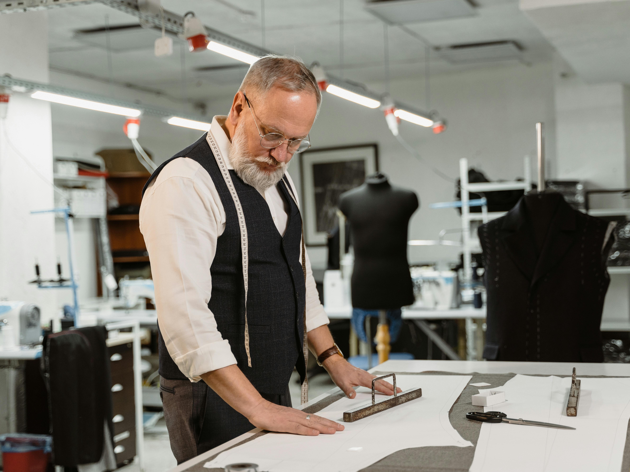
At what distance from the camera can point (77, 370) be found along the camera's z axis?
3349 millimetres

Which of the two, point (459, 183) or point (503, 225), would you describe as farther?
point (459, 183)

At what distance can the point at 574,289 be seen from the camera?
231 centimetres

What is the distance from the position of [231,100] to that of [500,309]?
23.6 feet

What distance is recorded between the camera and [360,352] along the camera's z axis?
6.06m

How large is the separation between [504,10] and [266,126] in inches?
177

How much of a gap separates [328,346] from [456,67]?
6.25 m

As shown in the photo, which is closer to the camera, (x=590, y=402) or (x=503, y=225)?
(x=590, y=402)

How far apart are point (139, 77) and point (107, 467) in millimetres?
5006

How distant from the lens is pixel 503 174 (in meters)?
7.46

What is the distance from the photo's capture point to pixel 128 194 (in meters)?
7.62

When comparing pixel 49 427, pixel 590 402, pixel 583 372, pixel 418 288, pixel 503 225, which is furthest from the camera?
pixel 418 288

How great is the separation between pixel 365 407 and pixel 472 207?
4.74 m

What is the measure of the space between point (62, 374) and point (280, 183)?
83.0 inches

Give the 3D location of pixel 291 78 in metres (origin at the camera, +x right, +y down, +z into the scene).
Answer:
(-0.05, -0.34, 1.45)

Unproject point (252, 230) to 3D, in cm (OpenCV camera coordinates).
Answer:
(-14, -1, 153)

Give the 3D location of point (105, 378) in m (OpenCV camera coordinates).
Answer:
(-1.09, 0.75, 3.52)

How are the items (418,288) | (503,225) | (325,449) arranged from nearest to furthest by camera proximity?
(325,449)
(503,225)
(418,288)

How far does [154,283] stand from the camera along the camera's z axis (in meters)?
1.39

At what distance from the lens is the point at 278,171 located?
1.59 m

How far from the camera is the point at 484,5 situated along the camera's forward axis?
17.2ft

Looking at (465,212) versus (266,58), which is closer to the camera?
(266,58)

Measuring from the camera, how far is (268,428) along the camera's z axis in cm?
131
